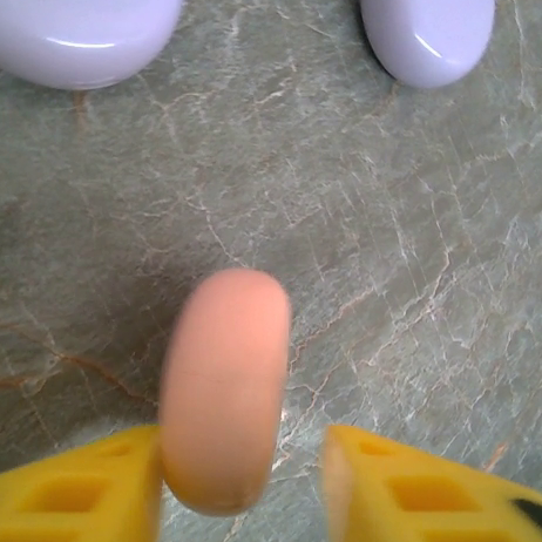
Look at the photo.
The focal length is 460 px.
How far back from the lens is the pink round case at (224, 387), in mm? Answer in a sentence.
Seen from the camera, the pink round case at (224, 387) lies at a depth of 75 mm.
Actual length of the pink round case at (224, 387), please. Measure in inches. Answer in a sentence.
At full length, the pink round case at (224, 387) measures close to 1.7 in.
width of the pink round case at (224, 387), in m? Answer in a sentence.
The true width of the pink round case at (224, 387) is 0.022 m.
